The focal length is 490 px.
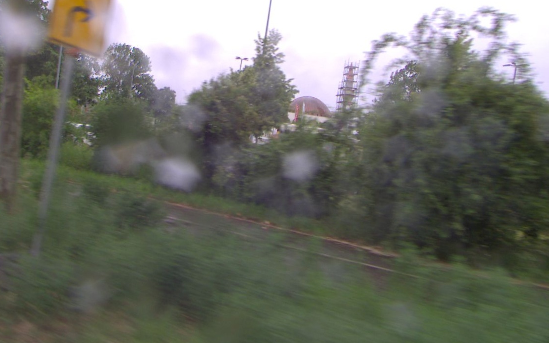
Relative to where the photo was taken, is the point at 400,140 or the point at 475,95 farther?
the point at 400,140

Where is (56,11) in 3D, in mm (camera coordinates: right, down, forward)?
(-1582, -1118, 3365)

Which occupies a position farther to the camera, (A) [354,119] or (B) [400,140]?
(A) [354,119]

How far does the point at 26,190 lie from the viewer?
535 cm

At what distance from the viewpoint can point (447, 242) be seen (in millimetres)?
8998

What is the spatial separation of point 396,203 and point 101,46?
22.8 feet

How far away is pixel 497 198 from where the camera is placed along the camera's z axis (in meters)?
7.89

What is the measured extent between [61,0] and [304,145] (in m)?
8.35

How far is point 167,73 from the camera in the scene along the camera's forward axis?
3820 millimetres

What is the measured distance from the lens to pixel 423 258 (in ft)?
29.2

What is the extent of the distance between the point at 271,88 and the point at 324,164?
9.86 m

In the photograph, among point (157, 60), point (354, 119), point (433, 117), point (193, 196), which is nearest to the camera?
point (157, 60)

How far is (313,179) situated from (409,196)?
10.8ft

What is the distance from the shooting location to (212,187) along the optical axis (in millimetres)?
13497

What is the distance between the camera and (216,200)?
11.6m

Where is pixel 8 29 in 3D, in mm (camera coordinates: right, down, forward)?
(-2952, -1517, 5112)

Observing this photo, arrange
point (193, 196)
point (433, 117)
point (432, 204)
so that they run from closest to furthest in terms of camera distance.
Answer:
point (432, 204) → point (433, 117) → point (193, 196)

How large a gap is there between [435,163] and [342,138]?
106 inches

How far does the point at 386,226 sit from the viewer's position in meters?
9.94

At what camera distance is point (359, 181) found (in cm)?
1086

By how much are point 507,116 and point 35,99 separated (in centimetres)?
1428

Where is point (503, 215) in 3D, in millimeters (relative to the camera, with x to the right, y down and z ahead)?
(3804, 690, 8510)

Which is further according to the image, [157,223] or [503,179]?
[503,179]
